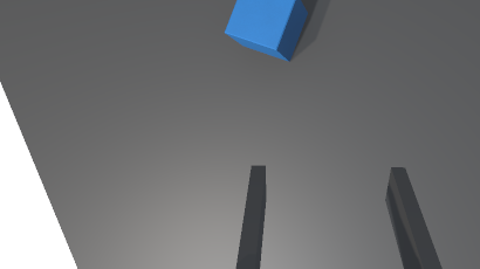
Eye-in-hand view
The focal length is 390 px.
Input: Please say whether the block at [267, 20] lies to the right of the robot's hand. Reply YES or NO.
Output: NO.
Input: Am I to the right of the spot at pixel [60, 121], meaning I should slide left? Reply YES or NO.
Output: YES.
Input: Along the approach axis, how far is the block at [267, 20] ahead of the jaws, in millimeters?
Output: 158mm ahead.
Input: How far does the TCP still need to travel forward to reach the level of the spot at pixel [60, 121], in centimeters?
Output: Approx. 18.2cm.
